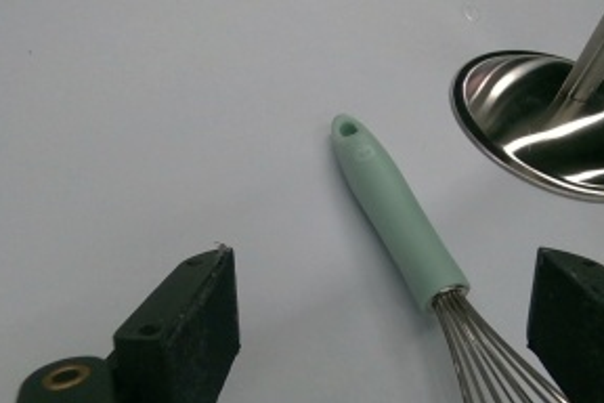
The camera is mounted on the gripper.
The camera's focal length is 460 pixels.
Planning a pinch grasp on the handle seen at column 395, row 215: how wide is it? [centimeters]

2.4 centimeters or so.

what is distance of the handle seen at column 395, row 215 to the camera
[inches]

Estimated at 8.0 inches.

